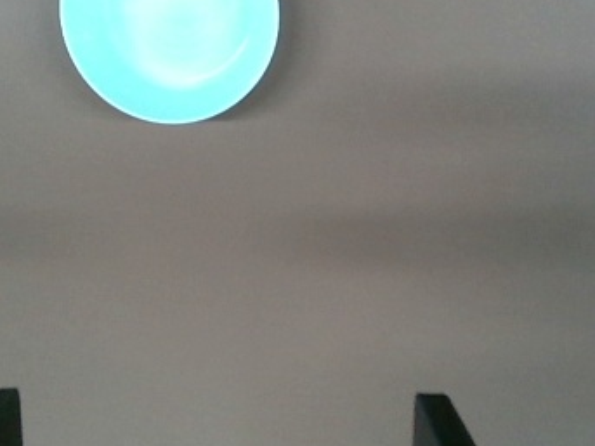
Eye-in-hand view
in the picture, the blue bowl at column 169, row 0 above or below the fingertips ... Above.
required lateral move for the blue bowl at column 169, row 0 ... Left.
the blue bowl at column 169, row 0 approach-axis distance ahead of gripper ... 25 cm.
